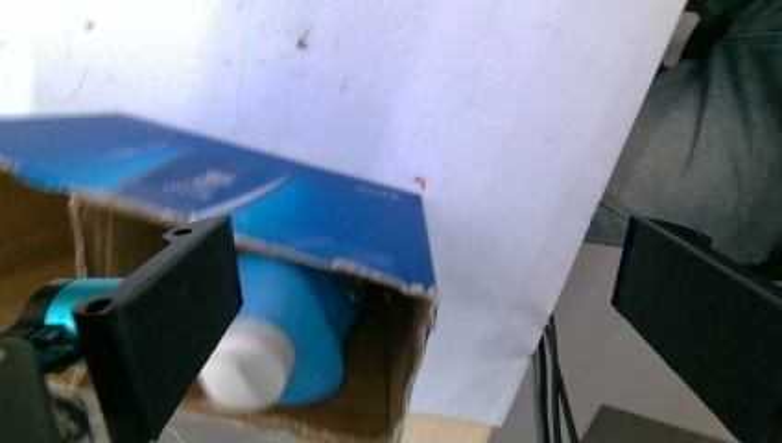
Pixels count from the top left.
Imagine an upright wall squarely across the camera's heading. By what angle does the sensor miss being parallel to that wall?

72°

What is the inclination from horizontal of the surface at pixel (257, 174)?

90°

